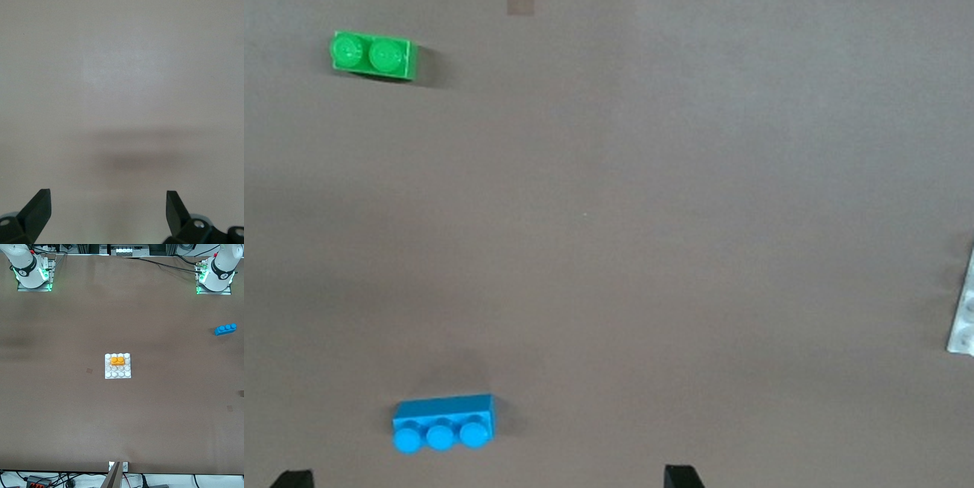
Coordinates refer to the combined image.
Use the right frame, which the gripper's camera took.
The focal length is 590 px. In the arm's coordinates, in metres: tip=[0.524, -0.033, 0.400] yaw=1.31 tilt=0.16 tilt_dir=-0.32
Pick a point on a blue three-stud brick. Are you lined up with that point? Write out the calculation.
Blue three-stud brick: pixel (445, 426)
Going straight down, the gripper lands at: (522, 215)
Gap right in the picture ~ -0.078 m
Gap up in the picture ~ -0.198 m
Picture right, in the arm's axes = (cos(yaw), sin(yaw)) = (cos(1.31), sin(1.31)) = (0.258, 0.966)
Picture up, in the arm's axes = (-sin(yaw), cos(yaw)) = (-0.966, 0.258)
Move = gap right * picture right + gap up * picture up = -0.078 * (0.258, 0.966) + (-0.198) * (-0.966, 0.258) = (0.171, -0.126) m
Target = tip + move = (0.524, -0.033) + (0.171, -0.126) = (0.695, -0.159) m
Length of the move = sqrt(0.171**2 + (-0.126)**2) = 0.212 m
Lined up (within 0.02 m)? 0.212 >= 0.02, so no
